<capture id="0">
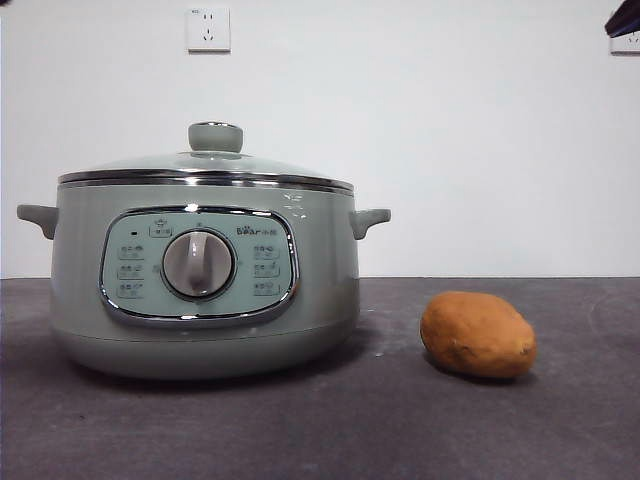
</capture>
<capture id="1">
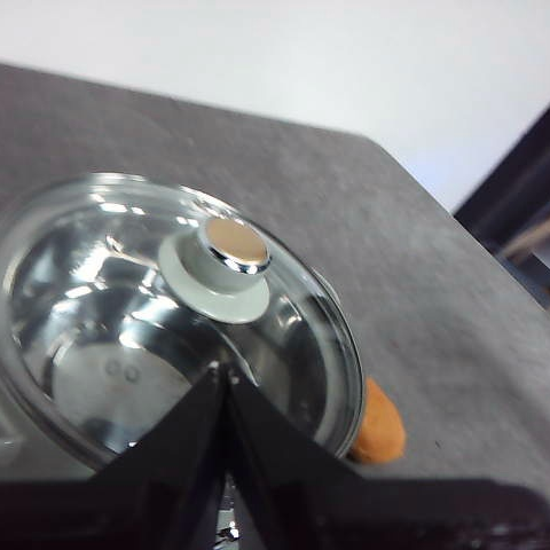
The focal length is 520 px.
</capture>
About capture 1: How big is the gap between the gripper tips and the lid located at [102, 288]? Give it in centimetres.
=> 27.2
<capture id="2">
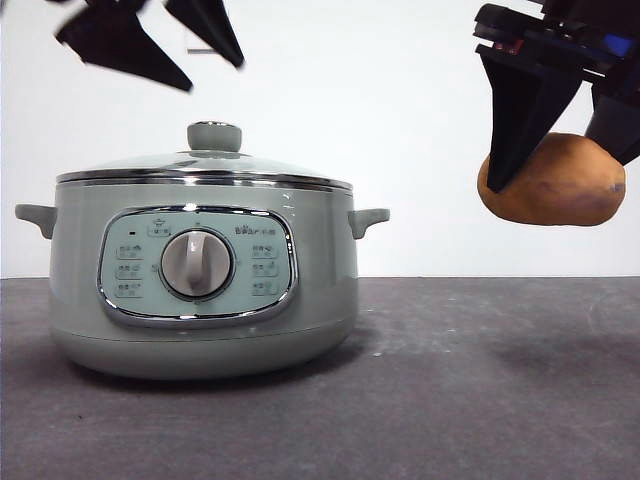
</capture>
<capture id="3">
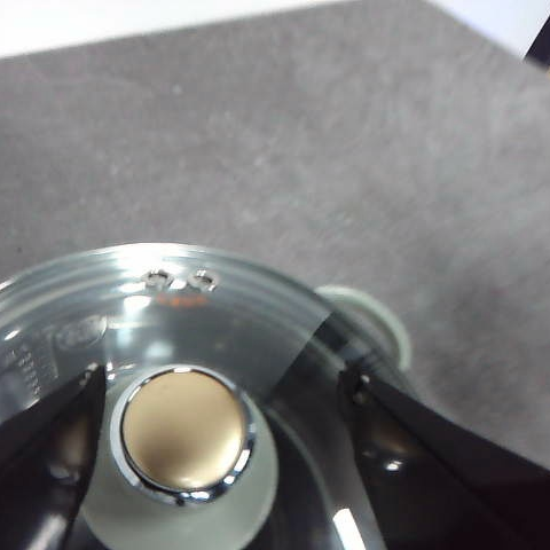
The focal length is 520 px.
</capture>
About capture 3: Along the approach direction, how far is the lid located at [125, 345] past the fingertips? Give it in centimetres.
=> 13.5
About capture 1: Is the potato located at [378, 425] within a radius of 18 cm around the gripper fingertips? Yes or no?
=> No
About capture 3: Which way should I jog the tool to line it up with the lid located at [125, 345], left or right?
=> left
